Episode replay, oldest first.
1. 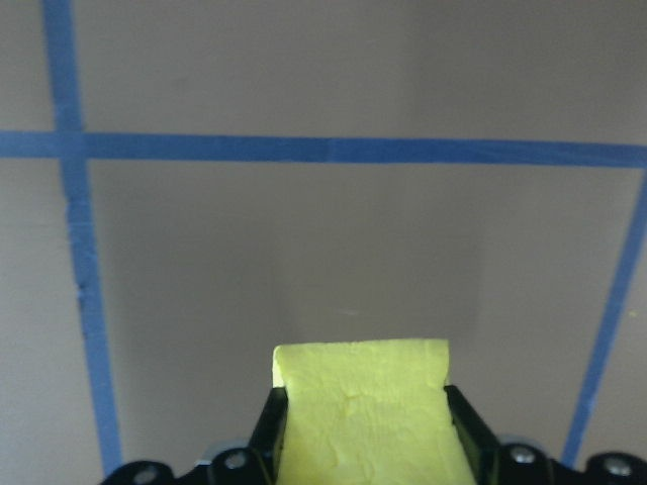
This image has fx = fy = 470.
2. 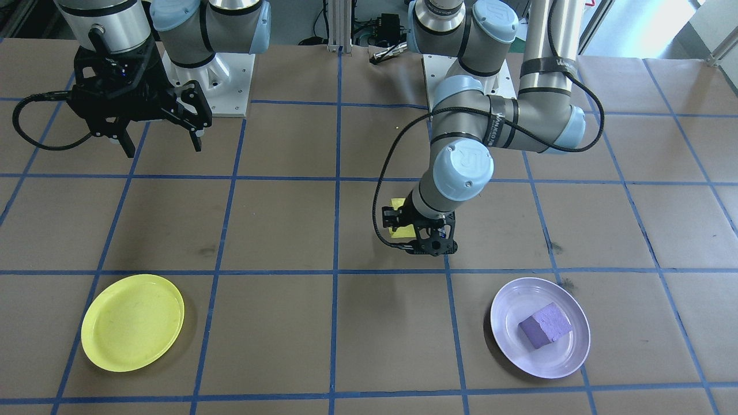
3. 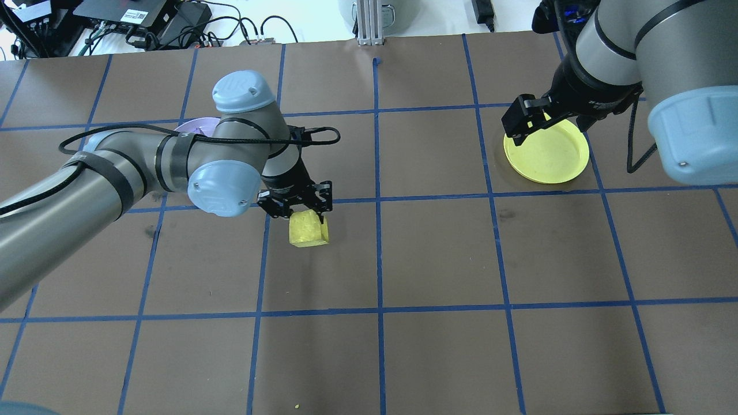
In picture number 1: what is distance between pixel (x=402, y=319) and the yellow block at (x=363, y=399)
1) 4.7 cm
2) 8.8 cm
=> 2
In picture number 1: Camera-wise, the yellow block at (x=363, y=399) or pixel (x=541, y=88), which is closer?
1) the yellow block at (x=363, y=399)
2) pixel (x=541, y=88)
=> 1
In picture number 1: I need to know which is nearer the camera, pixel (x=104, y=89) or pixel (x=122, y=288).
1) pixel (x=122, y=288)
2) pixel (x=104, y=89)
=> 2
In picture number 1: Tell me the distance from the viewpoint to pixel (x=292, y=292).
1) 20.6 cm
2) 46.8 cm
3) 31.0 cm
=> 1
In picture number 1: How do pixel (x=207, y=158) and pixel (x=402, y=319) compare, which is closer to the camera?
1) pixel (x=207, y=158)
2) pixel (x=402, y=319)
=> 1
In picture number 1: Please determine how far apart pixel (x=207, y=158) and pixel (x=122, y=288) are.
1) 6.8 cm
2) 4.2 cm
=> 1
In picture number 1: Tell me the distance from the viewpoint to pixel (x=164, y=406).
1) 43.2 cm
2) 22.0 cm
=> 2
